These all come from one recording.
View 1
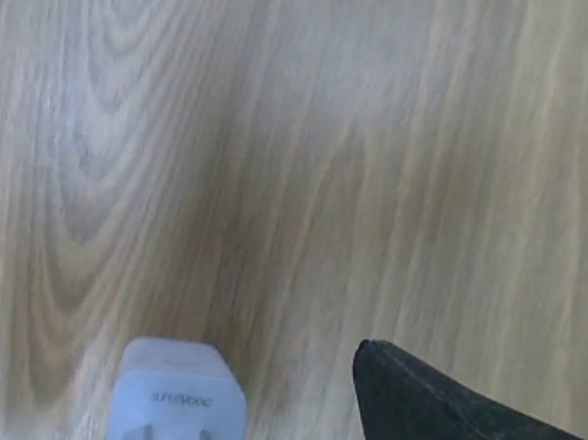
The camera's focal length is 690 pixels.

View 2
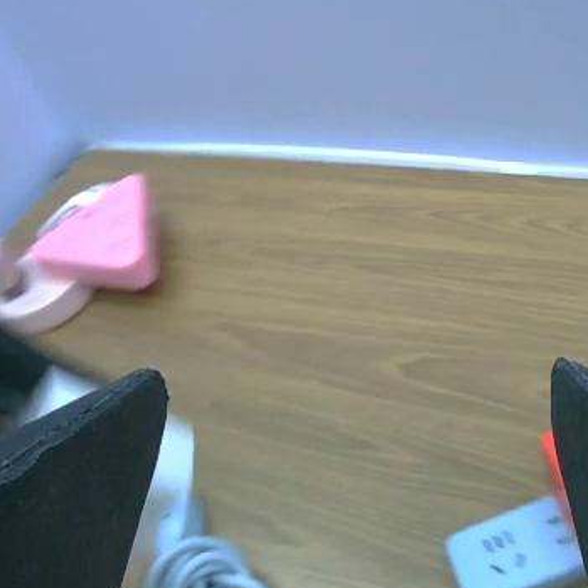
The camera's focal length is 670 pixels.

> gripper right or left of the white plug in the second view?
Left.
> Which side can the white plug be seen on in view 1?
Left.
